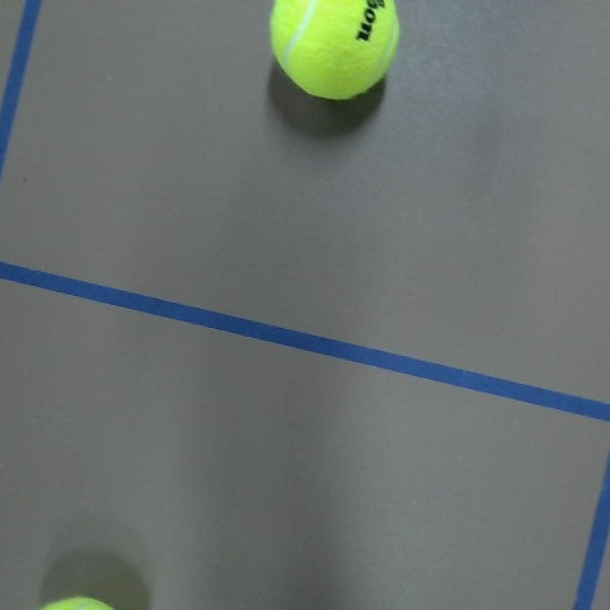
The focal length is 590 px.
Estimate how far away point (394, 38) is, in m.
0.308
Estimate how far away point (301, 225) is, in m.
0.354
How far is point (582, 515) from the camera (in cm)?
34.5
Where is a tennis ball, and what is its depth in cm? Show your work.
Position in the image: (334, 45)
Edge pixels: (273, 50), (395, 50)
Size in the image = 395 - 273 = 122 px
True size: about 6.5 cm
Distance from the camera = focal length * true size / size in the image = 590 * 6.5 / 122 = 31.4 cm
